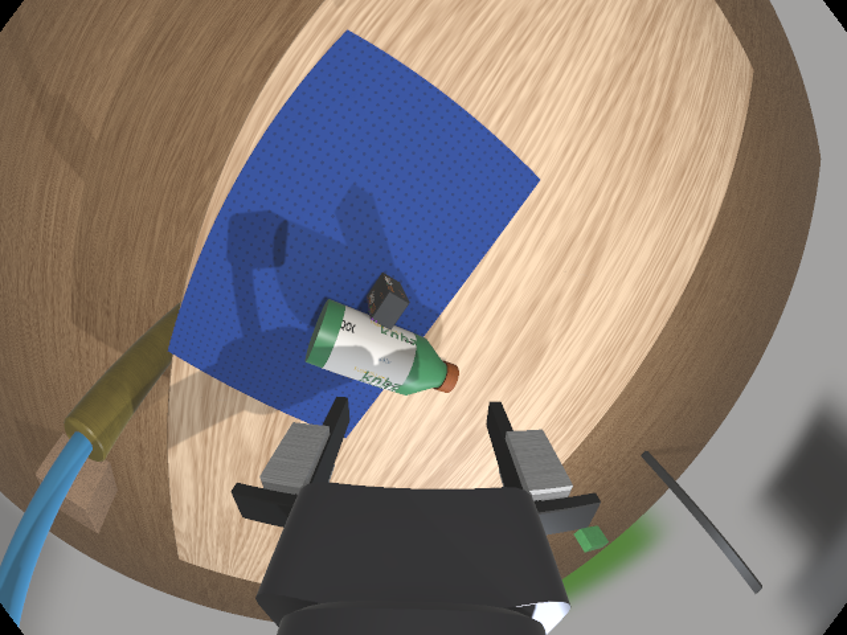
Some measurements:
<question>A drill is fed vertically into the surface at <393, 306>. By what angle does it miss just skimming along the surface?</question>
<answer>around 90°</answer>
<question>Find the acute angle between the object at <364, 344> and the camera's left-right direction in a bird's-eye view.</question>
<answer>around 29°</answer>
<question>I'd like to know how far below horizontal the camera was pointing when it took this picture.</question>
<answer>around 63°</answer>
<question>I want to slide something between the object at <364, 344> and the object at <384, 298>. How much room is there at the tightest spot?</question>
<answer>around 0.6 cm</answer>
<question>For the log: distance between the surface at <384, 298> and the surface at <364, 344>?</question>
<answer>around 4.2 cm</answer>
